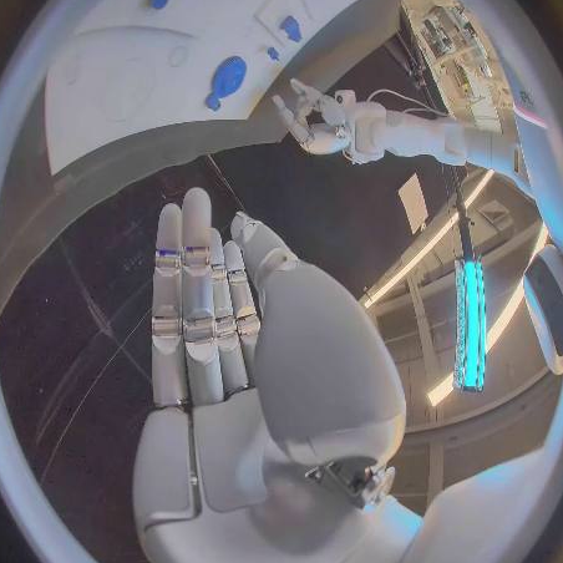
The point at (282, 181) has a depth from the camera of 0.885 metres.
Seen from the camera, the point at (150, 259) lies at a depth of 0.567 metres.
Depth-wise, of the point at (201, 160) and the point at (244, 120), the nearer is the point at (244, 120).
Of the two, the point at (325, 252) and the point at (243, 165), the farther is the point at (325, 252).
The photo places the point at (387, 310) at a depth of 2.539 metres.
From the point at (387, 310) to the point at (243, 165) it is 2.819 metres.
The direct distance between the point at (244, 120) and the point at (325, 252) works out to 0.816 metres.
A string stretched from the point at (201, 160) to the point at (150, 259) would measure 0.527 metres.
